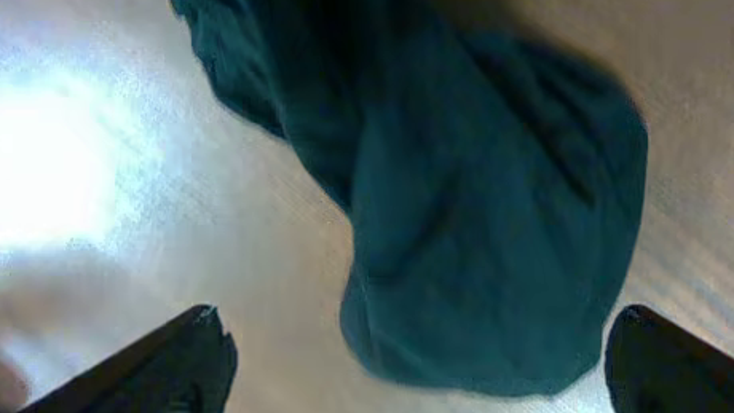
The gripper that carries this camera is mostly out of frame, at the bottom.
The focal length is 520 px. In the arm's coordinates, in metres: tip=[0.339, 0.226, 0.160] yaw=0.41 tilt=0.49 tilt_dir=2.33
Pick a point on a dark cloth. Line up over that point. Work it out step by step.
Dark cloth: at (469, 141)
Where the gripper would land: (475, 290)
Offset right in the image ≈ -0.002 m
Offset up in the image ≈ 0.068 m
Image right, in the arm's axes = (cos(yaw), sin(yaw)) = (cos(0.41), sin(0.41)) = (0.917, 0.399)
Image up, in the arm's axes = (-sin(yaw), cos(yaw)) = (-0.399, 0.917)
Move = offset right * image right + offset up * image up = -0.002 * (0.917, 0.399) + 0.068 * (-0.399, 0.917) = (-0.029, 0.062) m
Target = tip + move = (0.339, 0.226) + (-0.029, 0.062) = (0.310, 0.288) m
Distance to move = sqrt((-0.029)^2 + 0.062^2) = 0.068 m
Lined up already (within 0.02 m)? 0.068 >= 0.02, so no
